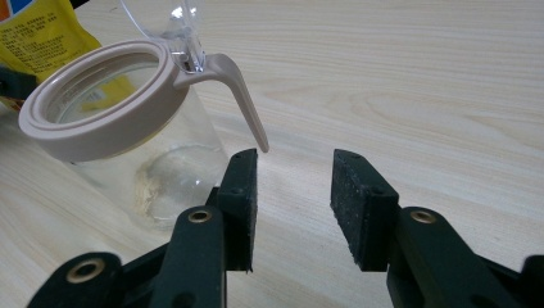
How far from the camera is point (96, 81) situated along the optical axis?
0.162 metres

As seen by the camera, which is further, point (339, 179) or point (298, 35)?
point (298, 35)

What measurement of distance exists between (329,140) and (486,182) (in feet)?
0.326

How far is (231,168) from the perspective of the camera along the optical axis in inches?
3.54

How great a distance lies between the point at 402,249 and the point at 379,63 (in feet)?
0.732

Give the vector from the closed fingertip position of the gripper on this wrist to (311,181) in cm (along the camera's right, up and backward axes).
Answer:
(1.8, -1.2, -7.6)

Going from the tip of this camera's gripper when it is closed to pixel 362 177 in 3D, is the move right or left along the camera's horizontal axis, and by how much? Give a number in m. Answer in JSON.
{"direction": "right", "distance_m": 0.018}

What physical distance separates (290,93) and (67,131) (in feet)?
0.577

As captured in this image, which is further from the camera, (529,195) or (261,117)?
(261,117)

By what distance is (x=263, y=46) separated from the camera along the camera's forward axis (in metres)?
0.309

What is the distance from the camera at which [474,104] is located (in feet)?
0.665

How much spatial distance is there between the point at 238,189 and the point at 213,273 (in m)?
0.027

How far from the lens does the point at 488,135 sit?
7.27 inches

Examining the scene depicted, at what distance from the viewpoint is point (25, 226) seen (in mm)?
211

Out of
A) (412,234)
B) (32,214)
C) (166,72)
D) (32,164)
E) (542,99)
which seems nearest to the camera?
(412,234)

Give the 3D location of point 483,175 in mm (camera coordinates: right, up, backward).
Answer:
(128, -13, -168)

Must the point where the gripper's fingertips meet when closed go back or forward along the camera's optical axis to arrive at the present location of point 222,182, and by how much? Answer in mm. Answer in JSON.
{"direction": "back", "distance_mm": 31}

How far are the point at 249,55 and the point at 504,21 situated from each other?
0.805ft

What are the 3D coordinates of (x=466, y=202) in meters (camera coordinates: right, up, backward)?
(0.112, -0.028, -0.160)

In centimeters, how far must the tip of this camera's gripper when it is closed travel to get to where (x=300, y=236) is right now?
6.8

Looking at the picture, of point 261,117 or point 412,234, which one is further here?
point 261,117

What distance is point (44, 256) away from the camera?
191mm

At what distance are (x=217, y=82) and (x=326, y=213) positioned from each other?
0.585ft

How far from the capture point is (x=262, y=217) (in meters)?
0.178

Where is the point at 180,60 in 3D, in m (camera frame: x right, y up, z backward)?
(-0.041, 0.042, -0.126)

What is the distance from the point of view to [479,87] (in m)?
0.212

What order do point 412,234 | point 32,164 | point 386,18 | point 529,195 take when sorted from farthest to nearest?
point 386,18
point 32,164
point 529,195
point 412,234
